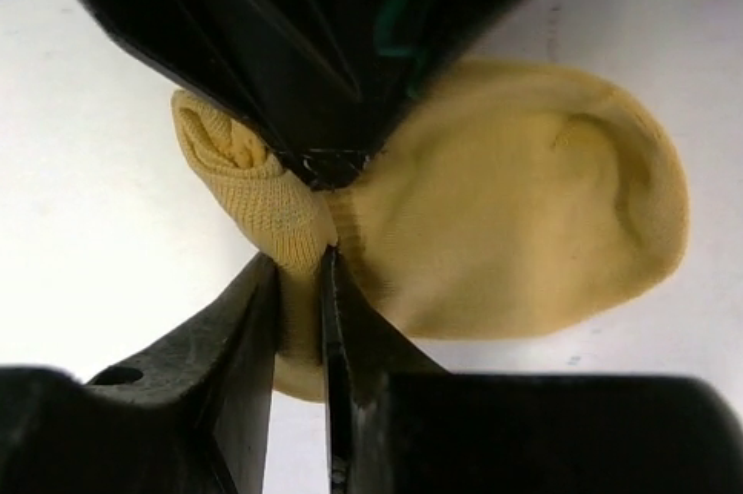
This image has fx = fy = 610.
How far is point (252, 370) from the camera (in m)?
0.096
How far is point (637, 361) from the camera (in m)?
0.154
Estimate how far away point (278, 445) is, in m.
0.185
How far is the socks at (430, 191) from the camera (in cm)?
13.7
